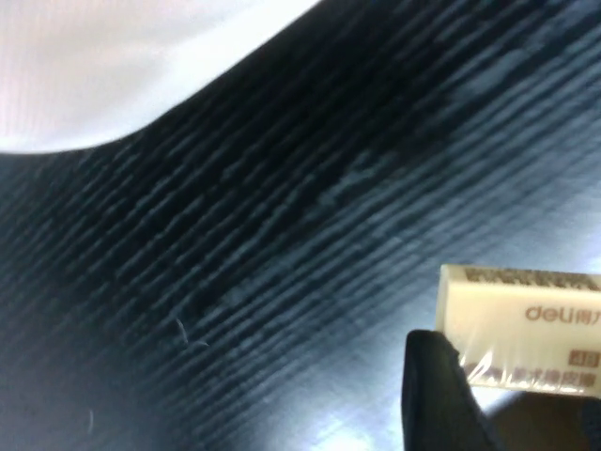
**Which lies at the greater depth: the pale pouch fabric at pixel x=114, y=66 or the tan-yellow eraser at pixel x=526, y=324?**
That would be the pale pouch fabric.

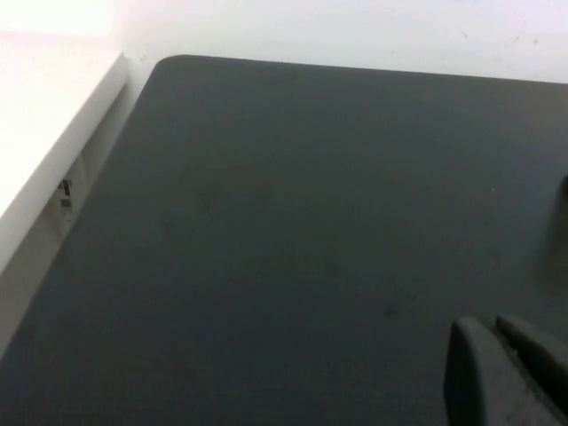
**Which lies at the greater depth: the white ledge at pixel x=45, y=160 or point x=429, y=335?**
That would be the white ledge at pixel x=45, y=160.

